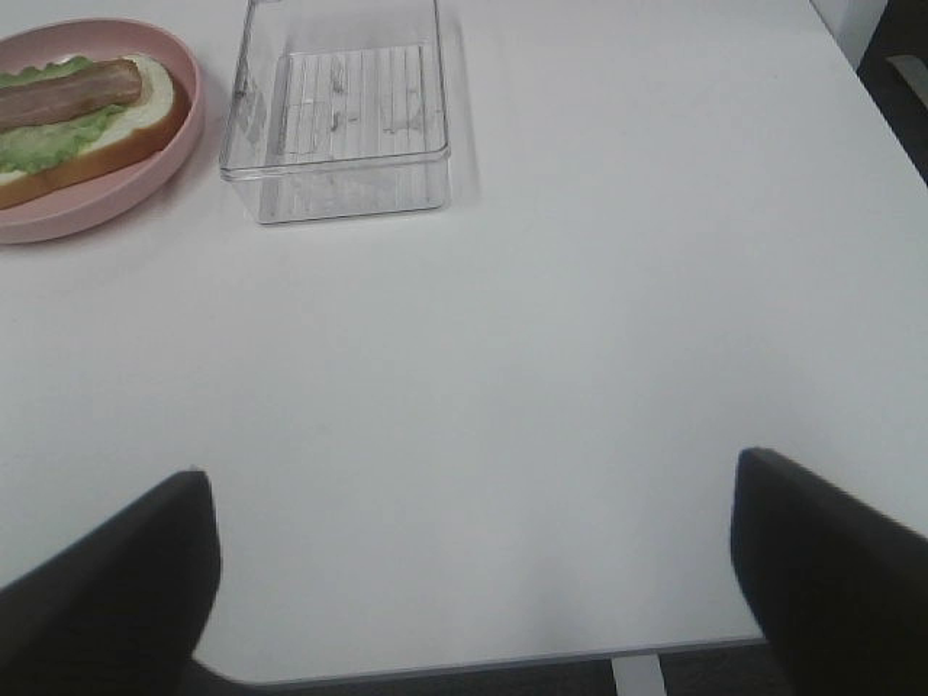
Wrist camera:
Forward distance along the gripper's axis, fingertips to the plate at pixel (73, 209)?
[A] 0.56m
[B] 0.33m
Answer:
[B] 0.33m
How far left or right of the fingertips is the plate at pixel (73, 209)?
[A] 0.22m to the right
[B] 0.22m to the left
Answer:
[B] 0.22m to the left
